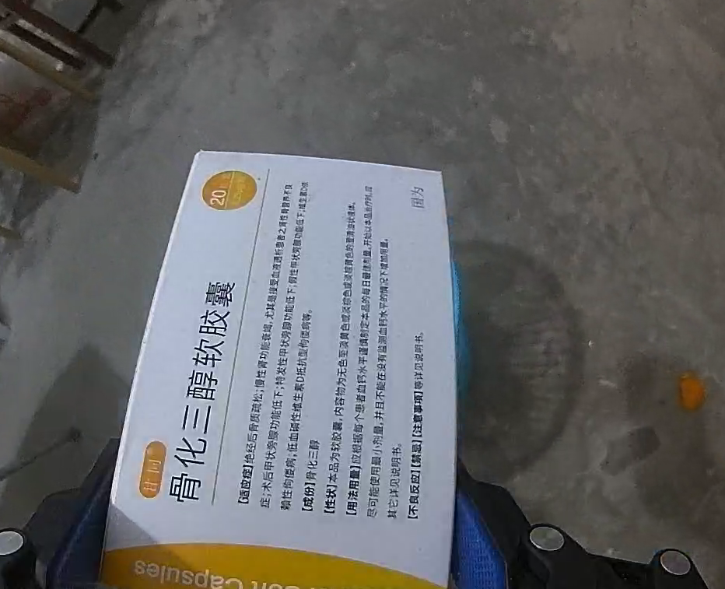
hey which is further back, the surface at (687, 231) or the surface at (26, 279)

surface at (26, 279)

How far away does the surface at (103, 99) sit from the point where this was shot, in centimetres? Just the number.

107.2

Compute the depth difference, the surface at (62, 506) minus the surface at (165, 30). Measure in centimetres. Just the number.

-94.8

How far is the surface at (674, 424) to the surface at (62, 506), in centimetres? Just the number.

48.8

